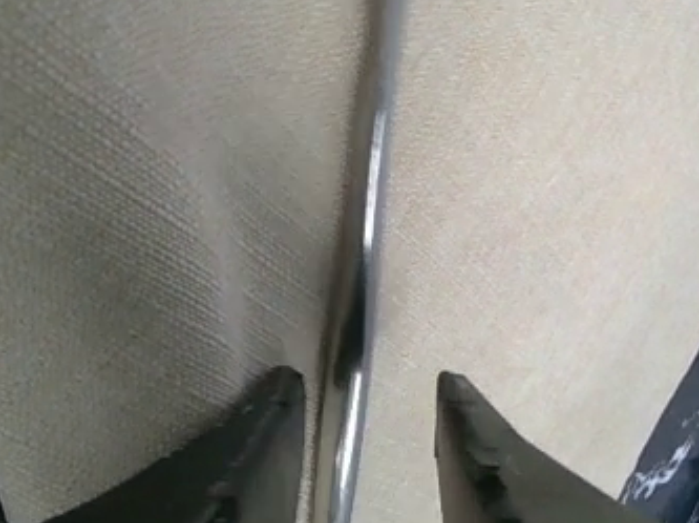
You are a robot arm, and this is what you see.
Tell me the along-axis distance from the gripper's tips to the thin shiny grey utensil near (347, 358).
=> 1.1 cm
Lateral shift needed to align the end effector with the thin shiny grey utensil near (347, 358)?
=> 0.4 cm to the left
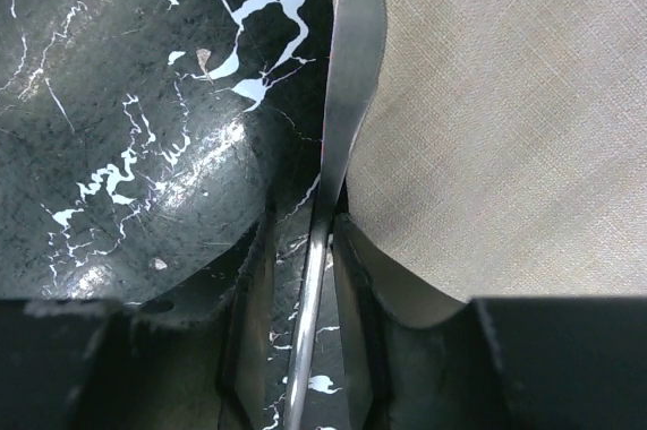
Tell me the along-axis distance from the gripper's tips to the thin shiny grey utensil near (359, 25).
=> 2.5 cm
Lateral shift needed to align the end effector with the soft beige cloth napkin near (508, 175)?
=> 6.5 cm to the right
